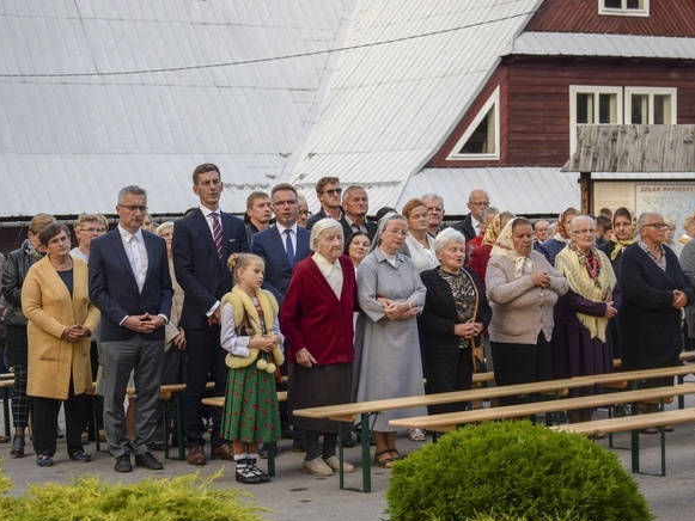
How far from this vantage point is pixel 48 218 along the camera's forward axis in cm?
1275

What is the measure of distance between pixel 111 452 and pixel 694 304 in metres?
5.80

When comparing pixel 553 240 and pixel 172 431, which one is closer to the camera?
pixel 172 431

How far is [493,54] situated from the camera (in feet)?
91.5

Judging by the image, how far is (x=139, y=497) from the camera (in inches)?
232

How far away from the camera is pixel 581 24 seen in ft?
94.0

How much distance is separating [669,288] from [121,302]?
16.3ft

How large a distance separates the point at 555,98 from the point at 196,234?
57.9 feet

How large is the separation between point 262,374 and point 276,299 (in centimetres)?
142

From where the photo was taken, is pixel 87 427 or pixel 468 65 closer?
pixel 87 427

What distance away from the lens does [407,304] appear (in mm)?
11552

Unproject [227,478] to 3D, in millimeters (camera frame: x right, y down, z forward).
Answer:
(-921, 1681, 11260)

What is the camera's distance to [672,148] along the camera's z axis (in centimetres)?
1976

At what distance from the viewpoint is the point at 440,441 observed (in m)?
7.44

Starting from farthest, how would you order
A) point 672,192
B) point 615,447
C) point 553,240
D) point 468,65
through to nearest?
point 468,65
point 672,192
point 553,240
point 615,447

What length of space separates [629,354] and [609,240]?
1.97m

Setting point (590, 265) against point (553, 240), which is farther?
point (553, 240)

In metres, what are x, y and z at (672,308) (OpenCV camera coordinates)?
(3.00, 0.45, 13.42)

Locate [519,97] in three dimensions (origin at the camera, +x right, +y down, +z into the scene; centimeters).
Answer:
(335, -317, 2828)

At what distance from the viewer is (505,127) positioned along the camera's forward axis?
1118 inches

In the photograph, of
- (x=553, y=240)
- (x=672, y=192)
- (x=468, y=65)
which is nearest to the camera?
(x=553, y=240)

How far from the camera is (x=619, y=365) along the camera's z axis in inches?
574

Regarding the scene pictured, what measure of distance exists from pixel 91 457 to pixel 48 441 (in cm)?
60
